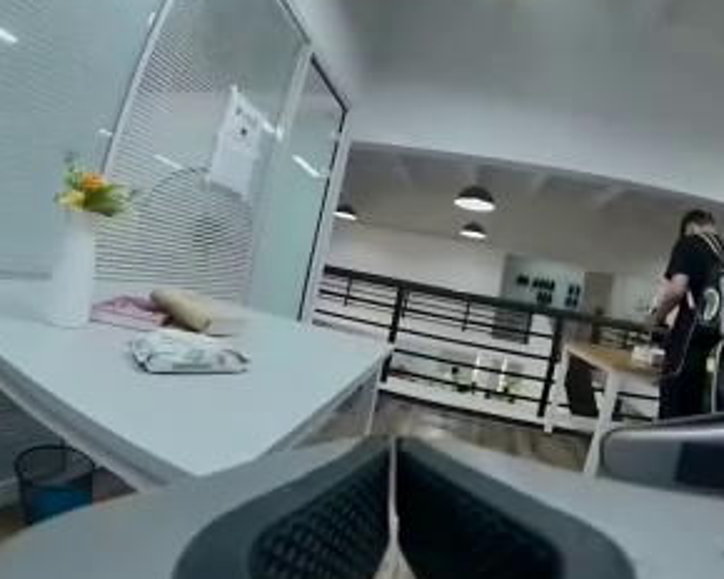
Question: Is point (323, 220) in excess of 7 m from the lens?
(A) Yes (B) No
Answer: B

Question: From the camera's point of view, is point (625, 78) or point (645, 353) farther away?
(A) point (625, 78) (B) point (645, 353)
Answer: A

Question: Is point (443, 388) further back in the scene than point (495, 101)?
(A) Yes (B) No
Answer: A

Question: distance from camera to point (448, 265)?
(A) 4.35 m (B) 8.33 m (C) 15.96 m (D) 2.27 m
Answer: A

Question: Give me the depth of point (597, 300).
(A) 3.78 m (B) 2.07 m
Answer: A

Question: Judging from the image, how far is point (323, 220) from point (645, 353)?
(A) 9.28 m (B) 17.58 m (C) 4.90 m (D) 2.58 m
Answer: D

Question: So how far is point (625, 78) from point (443, 388)?
(A) 2.10 m (B) 5.01 m (C) 7.74 m (D) 3.24 m
Answer: D

Question: Q: distance between point (597, 300) and point (448, 265)?
(A) 0.85 m (B) 1.23 m (C) 1.77 m
Answer: C

